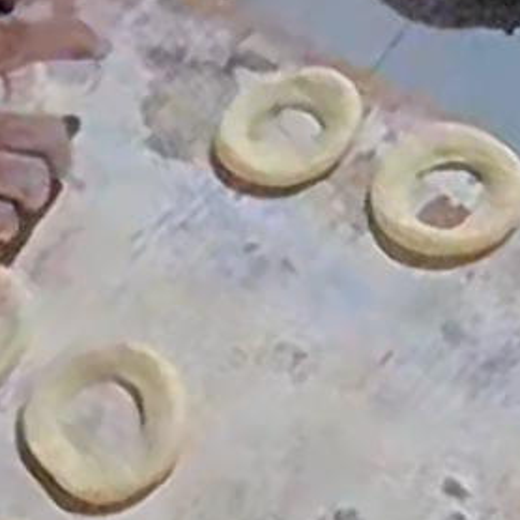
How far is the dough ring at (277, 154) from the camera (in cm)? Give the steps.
Edge pixels: (216, 130), (358, 130)
Actual size ≈ 6.4 cm
Size in the image = 358 - 216 = 142 px
Focal length ≈ 1380 px
Depth = focal length * actual size / size in the image = 1380 * 6.4 / 142 = 62.2 cm
